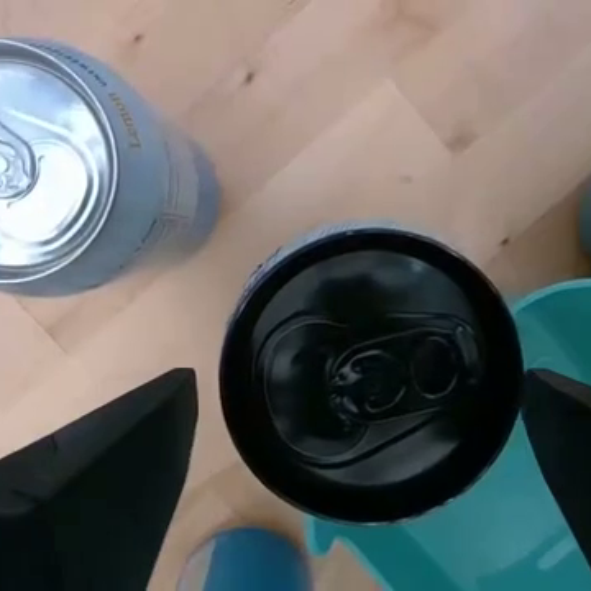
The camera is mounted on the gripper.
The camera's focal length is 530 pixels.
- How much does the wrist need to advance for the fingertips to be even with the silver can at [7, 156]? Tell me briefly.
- Estimated 2.8 cm.
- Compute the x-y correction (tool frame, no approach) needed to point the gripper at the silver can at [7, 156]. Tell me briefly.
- Just 8.2 cm left and 4.5 cm up.
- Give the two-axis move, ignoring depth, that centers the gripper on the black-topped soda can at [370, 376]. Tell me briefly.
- Approximately 0.1 cm left and 0.9 cm up.
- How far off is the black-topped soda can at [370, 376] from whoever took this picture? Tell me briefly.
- Roughly 9.7 cm.
